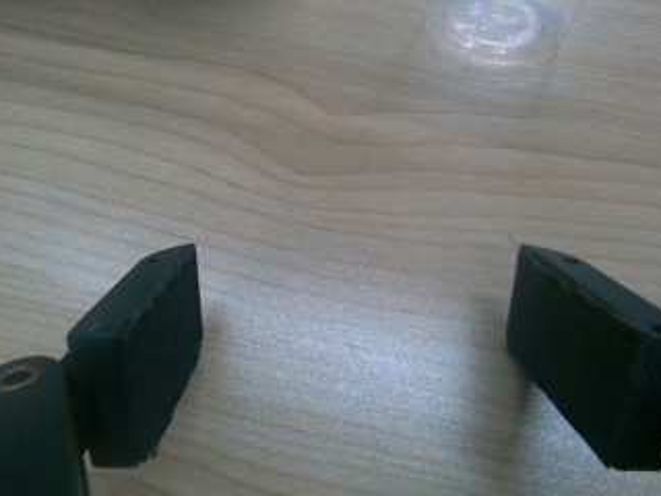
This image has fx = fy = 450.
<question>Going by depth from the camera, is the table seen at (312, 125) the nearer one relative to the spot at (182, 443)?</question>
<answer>no</answer>
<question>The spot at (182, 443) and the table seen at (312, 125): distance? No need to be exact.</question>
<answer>~94 millimetres</answer>
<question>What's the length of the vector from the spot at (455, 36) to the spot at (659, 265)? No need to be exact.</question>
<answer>~99 millimetres</answer>
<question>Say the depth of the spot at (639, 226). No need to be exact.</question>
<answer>~122 millimetres</answer>
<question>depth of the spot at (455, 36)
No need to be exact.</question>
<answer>~160 millimetres</answer>
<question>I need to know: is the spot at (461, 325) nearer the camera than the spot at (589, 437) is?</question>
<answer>no</answer>
